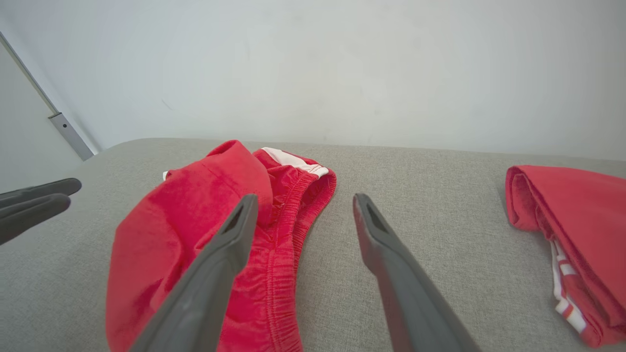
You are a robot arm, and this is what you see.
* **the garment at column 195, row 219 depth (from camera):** 15.8 cm
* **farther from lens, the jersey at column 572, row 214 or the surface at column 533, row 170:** the surface at column 533, row 170
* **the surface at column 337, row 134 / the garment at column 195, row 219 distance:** 41.3 cm
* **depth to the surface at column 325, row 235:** 22.8 cm
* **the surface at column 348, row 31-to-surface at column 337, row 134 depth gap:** 12.4 cm
